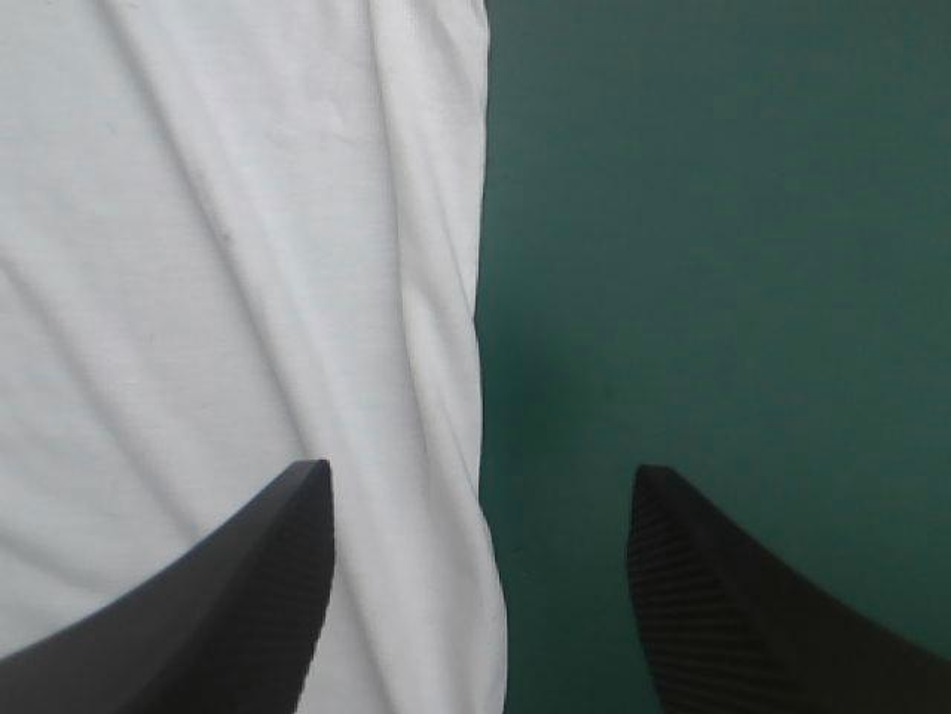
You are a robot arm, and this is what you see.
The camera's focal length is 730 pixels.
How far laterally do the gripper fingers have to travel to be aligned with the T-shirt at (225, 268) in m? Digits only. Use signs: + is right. -0.103
